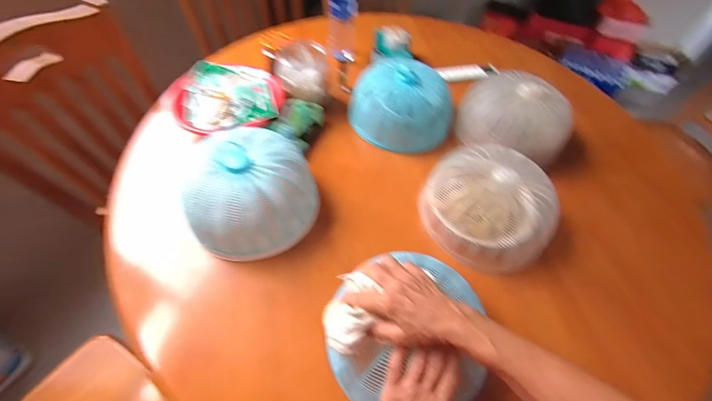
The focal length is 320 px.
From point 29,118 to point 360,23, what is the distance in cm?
88.2

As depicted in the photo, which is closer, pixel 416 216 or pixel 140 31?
pixel 416 216

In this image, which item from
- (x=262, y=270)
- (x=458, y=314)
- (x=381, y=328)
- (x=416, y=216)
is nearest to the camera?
(x=458, y=314)

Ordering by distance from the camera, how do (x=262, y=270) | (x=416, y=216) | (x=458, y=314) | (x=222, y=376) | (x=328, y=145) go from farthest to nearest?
(x=328, y=145) > (x=416, y=216) > (x=262, y=270) > (x=222, y=376) > (x=458, y=314)

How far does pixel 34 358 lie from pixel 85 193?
729mm

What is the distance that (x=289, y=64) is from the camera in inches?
27.70

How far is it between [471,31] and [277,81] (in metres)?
0.663

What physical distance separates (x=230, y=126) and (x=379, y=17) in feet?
2.239

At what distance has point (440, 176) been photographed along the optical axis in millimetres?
605

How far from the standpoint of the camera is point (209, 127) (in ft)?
2.100

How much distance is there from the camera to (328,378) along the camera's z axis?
1.561 ft

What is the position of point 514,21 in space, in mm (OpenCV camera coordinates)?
(1065, -1202, 2133)

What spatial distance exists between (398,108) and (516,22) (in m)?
2.018

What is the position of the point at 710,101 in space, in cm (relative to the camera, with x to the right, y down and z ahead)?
(133.0, -37.2, 118.5)

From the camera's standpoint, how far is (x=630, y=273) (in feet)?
1.923

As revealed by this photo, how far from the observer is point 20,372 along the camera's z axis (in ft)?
3.484

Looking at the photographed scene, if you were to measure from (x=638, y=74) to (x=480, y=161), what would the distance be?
2063mm

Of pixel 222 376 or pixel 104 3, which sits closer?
pixel 222 376

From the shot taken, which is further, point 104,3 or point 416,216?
point 104,3

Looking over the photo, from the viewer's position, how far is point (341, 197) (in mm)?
663

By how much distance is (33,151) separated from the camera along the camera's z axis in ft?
2.387

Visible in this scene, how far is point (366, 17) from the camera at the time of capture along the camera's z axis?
103.3cm

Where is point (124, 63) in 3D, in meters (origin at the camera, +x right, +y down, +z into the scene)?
(-0.608, -0.360, 0.850)
